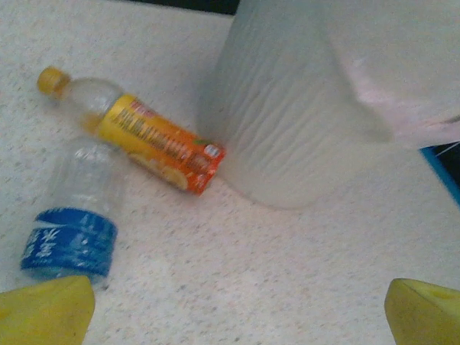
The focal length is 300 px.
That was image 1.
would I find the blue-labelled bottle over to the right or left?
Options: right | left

left

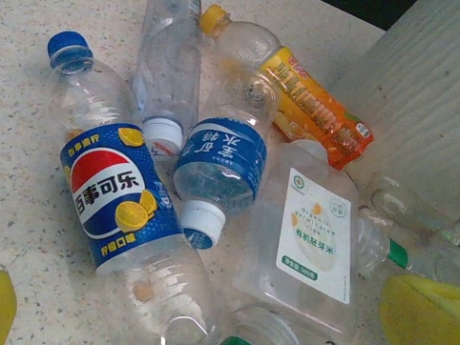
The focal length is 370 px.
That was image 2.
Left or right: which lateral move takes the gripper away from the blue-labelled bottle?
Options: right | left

right

